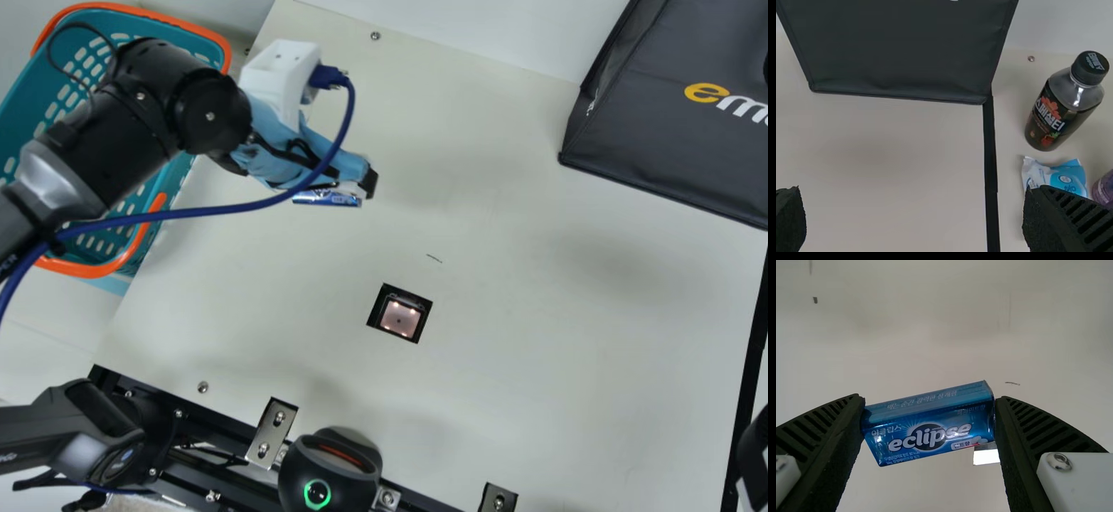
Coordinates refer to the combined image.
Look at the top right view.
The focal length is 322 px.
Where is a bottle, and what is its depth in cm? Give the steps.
Position in the image: (1059, 111)
Endpoints: (1027, 141), (1105, 57)
Apparent size = √((1105 - 1027)² + (141 - 57)²) = 115 px
True size ≈ 16.2 cm
Depth = focal length · true size / apparent size = 322 · 16.2 / 115 = 45.4 cm
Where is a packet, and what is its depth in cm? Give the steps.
Position in the image: (1055, 176)
Endpoints: (1022, 175), (1086, 178)
Apparent size = √((1086 - 1022)² + (178 - 175)²) = 64 px
True size ≈ 8.7 cm
Depth = focal length · true size / apparent size = 322 · 8.7 / 64 = 43.8 cm
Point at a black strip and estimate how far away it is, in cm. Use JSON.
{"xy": [993, 225], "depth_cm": 45.1}
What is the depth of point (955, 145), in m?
0.499
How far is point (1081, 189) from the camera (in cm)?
41.5
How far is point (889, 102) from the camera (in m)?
0.522
